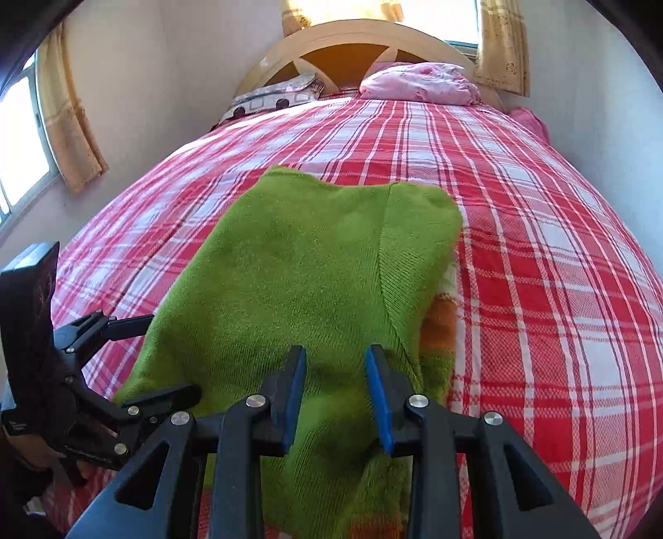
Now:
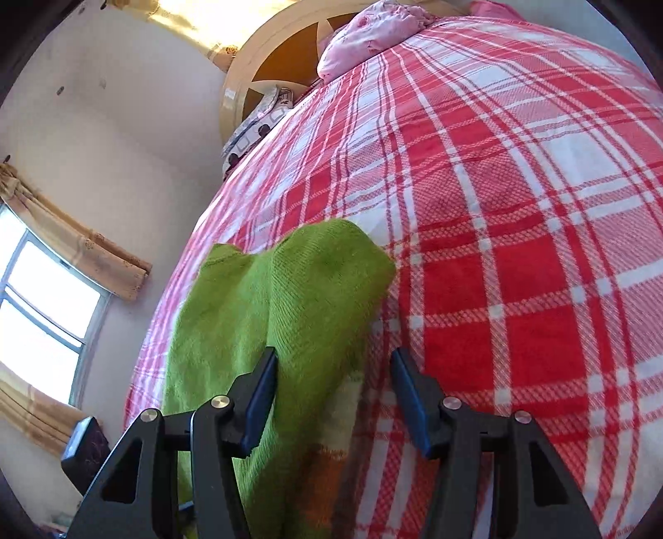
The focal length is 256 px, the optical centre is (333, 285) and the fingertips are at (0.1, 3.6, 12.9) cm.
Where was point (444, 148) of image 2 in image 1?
[484, 197]
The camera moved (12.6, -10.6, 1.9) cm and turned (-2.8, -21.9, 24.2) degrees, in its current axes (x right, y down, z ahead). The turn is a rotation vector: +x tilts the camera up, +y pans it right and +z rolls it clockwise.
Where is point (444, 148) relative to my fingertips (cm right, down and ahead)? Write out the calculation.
Match in image 1: (484, 197)
Lens distortion: too large to triangulate
Depth by eye ~ 16.7 cm
Right of the camera ~ 8.8 cm
Down from the camera ~ -10.9 cm
Offset = (right, down, depth) - fingertips = (8.8, -10.9, 16.7) - (0.1, 3.6, 12.9) = (8.7, -14.5, 3.8) cm
Would closing now pinch that exact spot? no
